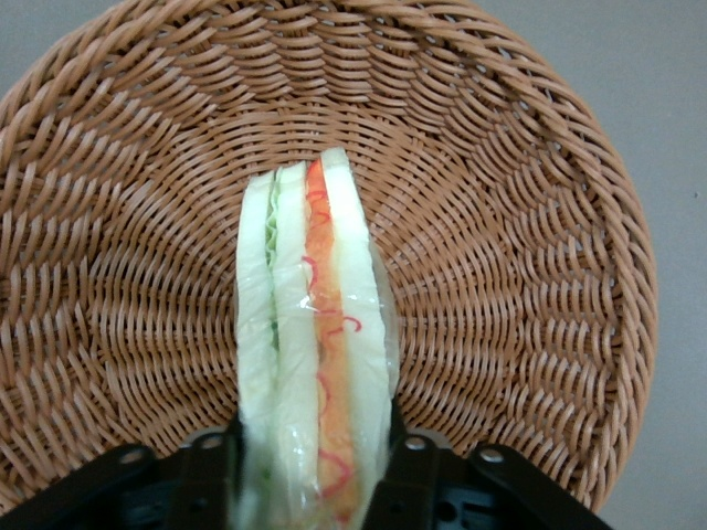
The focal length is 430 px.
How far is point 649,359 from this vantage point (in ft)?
0.574

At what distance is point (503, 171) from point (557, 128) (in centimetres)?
3.8

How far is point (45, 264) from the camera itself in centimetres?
19.3

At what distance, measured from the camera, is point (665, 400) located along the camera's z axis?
0.242m

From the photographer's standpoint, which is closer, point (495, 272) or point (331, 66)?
point (331, 66)

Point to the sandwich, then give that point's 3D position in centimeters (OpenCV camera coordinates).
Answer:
(315, 320), at (-1.3, 1.6, 13.5)

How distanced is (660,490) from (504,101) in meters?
0.241

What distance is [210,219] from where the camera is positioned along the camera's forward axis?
0.681 ft

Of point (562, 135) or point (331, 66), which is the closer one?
point (562, 135)

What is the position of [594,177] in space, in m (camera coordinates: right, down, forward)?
(0.092, -0.036, 0.164)

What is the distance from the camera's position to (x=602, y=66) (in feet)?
0.723

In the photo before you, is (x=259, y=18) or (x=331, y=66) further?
(x=331, y=66)

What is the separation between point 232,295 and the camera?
21.5 cm

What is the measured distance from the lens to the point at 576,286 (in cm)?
19.2

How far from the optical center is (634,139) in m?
0.225

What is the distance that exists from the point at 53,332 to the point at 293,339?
14.0 centimetres

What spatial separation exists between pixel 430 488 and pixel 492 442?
146mm

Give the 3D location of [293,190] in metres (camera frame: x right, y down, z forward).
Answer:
(-0.023, -0.029, 0.157)
